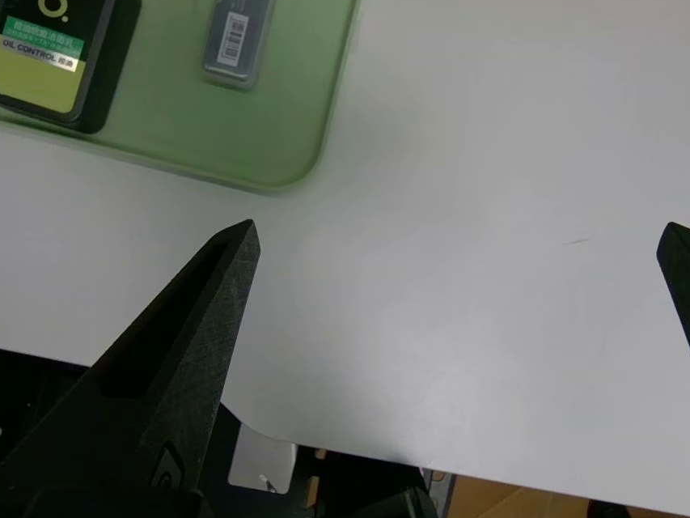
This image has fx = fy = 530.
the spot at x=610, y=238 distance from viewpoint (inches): 14.9
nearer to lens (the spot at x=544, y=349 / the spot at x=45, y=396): spot at x=544, y=349
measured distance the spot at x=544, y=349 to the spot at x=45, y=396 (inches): 16.6
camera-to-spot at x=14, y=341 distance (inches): 14.9
